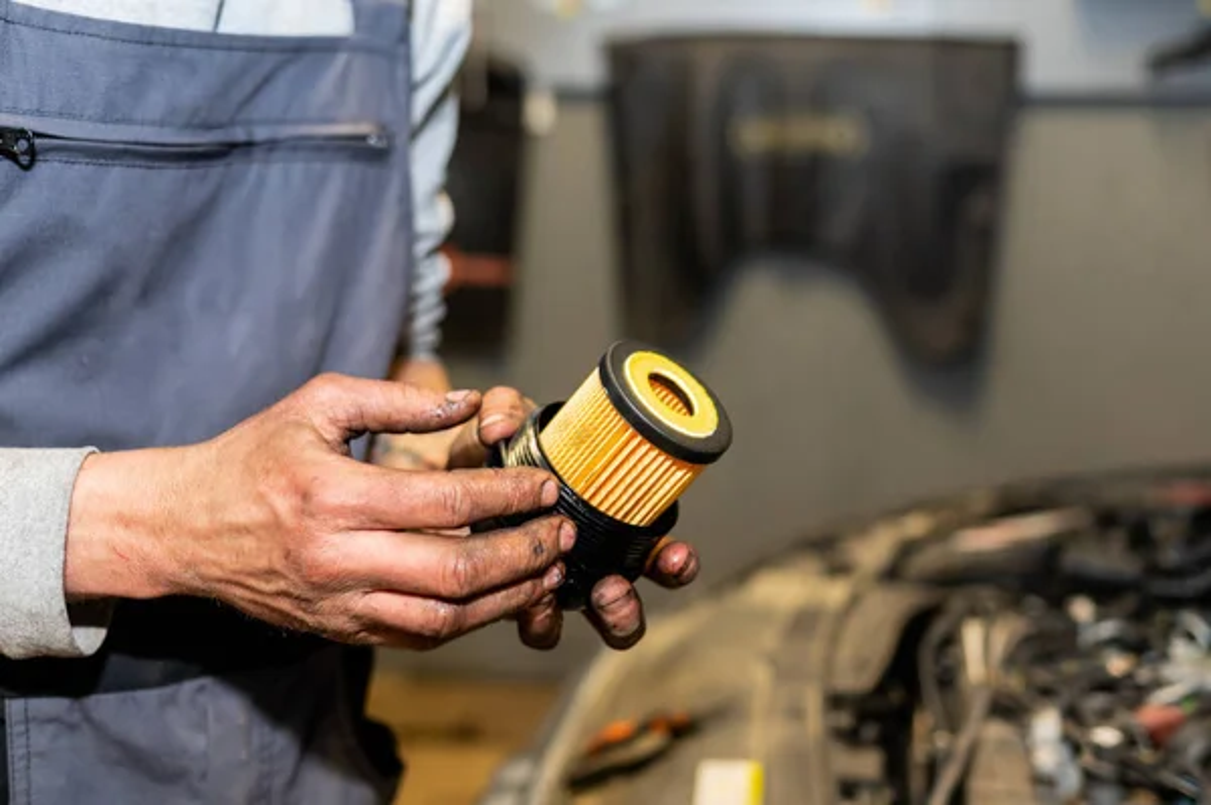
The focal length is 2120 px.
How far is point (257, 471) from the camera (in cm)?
74.9
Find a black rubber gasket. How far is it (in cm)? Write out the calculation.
Pixel: (654, 424)
Edges: (600, 364), (717, 458)
Apparent span = sqrt((717 - 600)^2 + (458 - 364)^2) = 150 px
Actual span: about 5.4 cm
Distance from the camera = focal length * actual span / apparent span = 2120 * 5.4 / 150 = 76.3 cm
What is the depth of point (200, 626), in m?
0.903
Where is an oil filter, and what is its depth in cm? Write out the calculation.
Pixel: (622, 458)
Edges: (560, 602), (667, 358)
Apparent span = sqrt((667 - 560)^2 + (602 - 358)^2) = 266 px
Actual span: about 9.8 cm
Distance from the camera = focal length * actual span / apparent span = 2120 * 9.8 / 266 = 78.1 cm
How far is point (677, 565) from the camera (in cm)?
85.5
